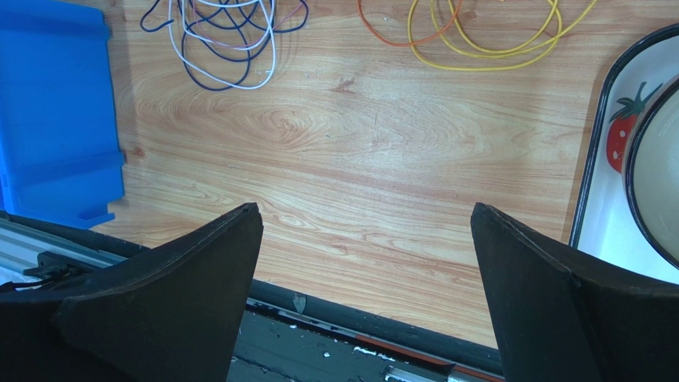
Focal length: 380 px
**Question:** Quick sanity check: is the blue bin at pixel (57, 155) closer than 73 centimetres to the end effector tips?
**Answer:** yes

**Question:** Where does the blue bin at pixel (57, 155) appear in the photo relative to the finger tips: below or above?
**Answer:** above

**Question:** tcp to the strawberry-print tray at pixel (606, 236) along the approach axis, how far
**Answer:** 4.9 centimetres

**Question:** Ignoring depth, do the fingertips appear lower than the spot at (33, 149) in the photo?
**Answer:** yes

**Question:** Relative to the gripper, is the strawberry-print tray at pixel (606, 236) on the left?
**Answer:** no

